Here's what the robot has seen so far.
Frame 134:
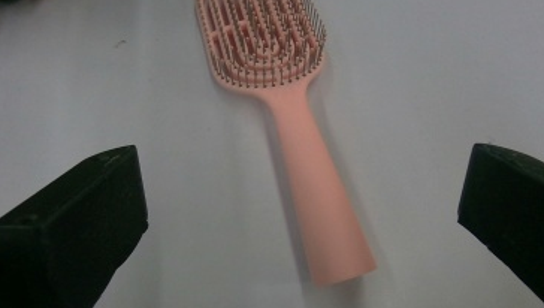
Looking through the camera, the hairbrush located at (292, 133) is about 17.1 cm away.
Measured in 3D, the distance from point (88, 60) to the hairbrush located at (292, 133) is 14.8 cm.
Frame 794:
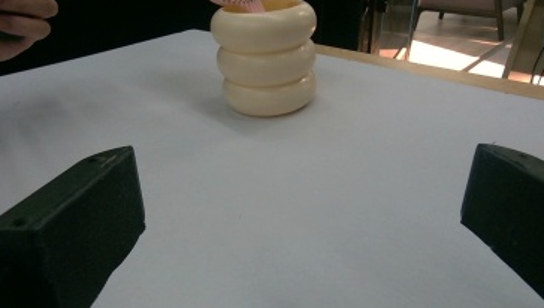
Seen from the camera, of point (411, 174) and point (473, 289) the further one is point (411, 174).
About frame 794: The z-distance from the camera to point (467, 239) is 18.3 cm.
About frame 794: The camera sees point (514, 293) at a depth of 15.3 cm.
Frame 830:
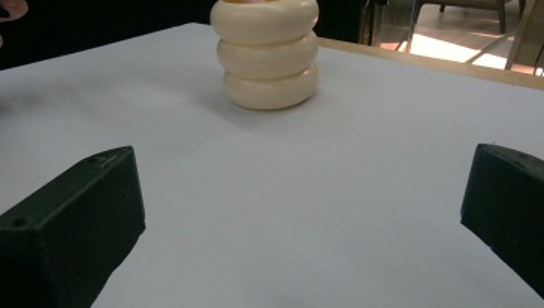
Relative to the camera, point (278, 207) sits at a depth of 21.4 cm.
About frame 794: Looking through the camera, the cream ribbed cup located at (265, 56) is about 30.1 cm away.
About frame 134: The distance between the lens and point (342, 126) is 19.8 cm.
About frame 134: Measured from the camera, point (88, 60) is 21.7 cm away.
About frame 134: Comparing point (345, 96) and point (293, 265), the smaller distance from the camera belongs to point (293, 265).
